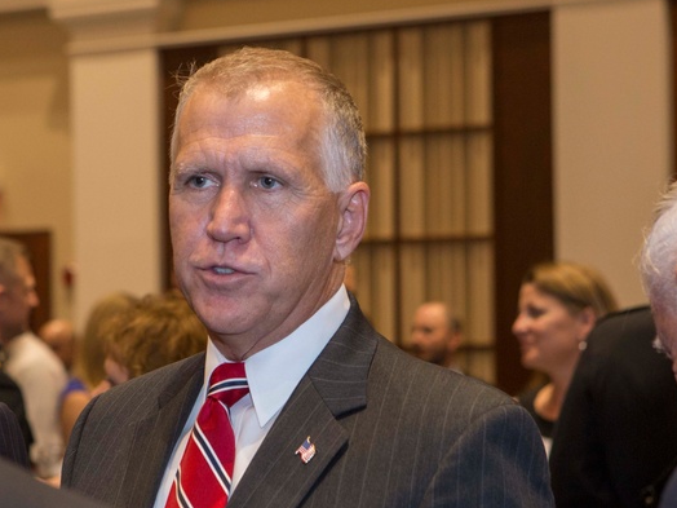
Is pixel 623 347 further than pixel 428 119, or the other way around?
pixel 428 119

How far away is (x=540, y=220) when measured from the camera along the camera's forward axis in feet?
28.5

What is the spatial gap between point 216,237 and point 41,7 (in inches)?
327

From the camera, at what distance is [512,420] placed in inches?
75.7

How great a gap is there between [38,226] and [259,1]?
2.49 m

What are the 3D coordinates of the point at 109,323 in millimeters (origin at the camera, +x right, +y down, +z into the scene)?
(-655, 199, 3865)

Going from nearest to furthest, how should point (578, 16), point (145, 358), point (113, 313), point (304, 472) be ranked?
point (304, 472) → point (145, 358) → point (113, 313) → point (578, 16)

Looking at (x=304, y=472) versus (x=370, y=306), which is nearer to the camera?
(x=304, y=472)

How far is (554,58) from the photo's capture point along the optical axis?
27.7 feet

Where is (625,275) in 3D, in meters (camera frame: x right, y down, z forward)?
(1.69, 0.13, 8.14)

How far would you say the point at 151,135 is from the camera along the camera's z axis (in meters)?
9.51

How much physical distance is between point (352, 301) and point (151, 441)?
1.34ft

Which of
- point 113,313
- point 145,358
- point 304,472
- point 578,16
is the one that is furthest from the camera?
point 578,16

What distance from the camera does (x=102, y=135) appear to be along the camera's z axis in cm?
963

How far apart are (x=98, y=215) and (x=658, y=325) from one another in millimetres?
7766

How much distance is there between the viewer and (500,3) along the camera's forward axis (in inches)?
341

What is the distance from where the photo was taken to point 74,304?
1002 centimetres

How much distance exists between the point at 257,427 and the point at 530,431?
17.4 inches

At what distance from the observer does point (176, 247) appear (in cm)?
228

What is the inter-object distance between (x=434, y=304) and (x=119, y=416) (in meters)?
5.89

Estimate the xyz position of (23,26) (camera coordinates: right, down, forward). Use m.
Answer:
(-2.39, -1.73, 10.26)

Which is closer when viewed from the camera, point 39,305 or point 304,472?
point 304,472

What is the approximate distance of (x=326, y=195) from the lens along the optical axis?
2.20 metres
